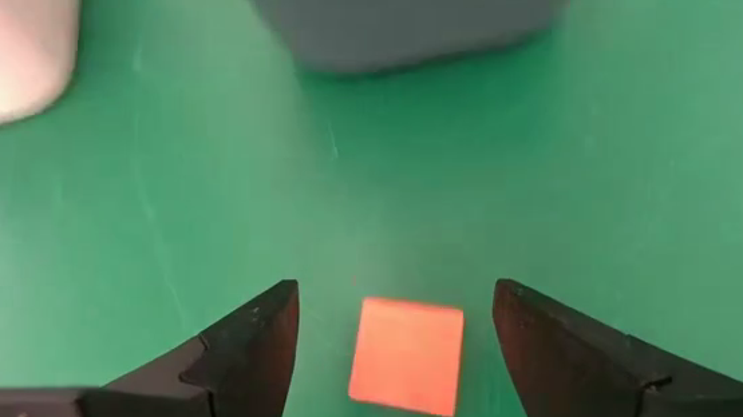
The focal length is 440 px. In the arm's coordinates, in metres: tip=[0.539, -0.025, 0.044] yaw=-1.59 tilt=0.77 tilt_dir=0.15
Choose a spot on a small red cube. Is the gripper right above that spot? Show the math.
Small red cube: pixel (406, 356)
Spot straight below the gripper: (404, 319)
Offset right in the picture: about -0.001 m
Offset up in the picture: about -0.010 m
Picture right, in the arm's axes = (cos(yaw), sin(yaw)) = (cos(-1.59), sin(-1.59)) = (-0.019, -1.000)
Picture up, in the arm's axes = (-sin(yaw), cos(yaw)) = (1.000, -0.019)
Move = offset right * picture right + offset up * picture up = -0.001 * (-0.019, -1.000) + (-0.010) * (1.000, -0.019) = (-0.010, 0.001) m
New position = tip + move = (0.539, -0.025) + (-0.010, 0.001) = (0.529, -0.024) m
Length of the move = sqrt((-0.010)^2 + 0.001^2) = 0.010 m
Lined up (within 0.02 m)? 0.010 < 0.02, so yes
